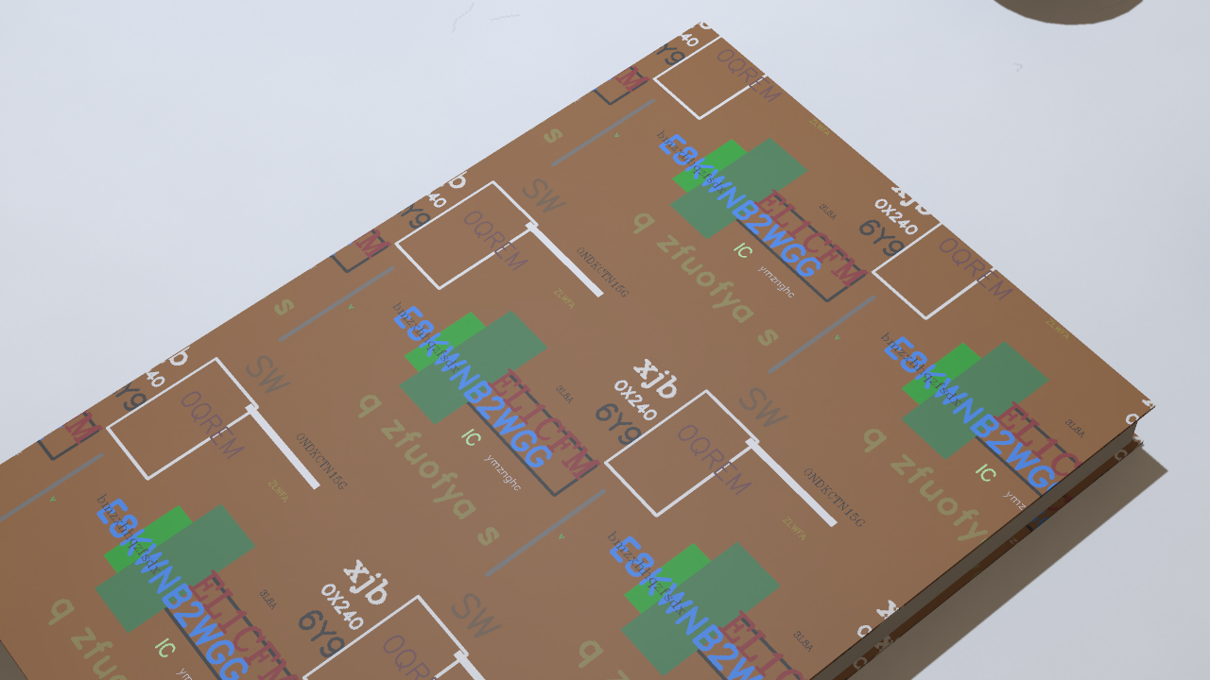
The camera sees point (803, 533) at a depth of 37.8 centimeters.
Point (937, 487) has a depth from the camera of 38.2 centimeters.
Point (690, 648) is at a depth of 36.5 centimeters.
